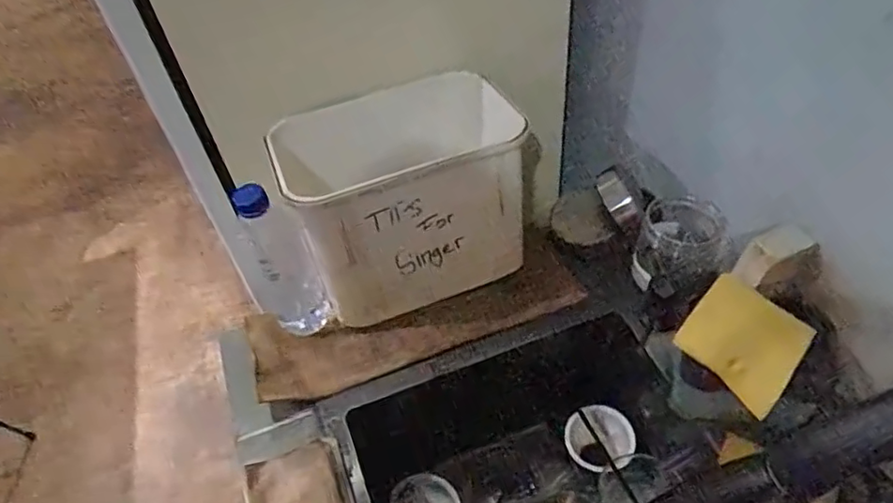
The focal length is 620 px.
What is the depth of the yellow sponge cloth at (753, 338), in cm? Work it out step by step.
Endpoints: (691, 311), (790, 382)
Actual size ≈ 11.1 cm
Apparent size = √((790 − 691)² + (382 − 311)²) = 122 px
Distance from the camera = focal length × actual size / apparent size = 620 × 11.1 / 122 = 56.4 cm
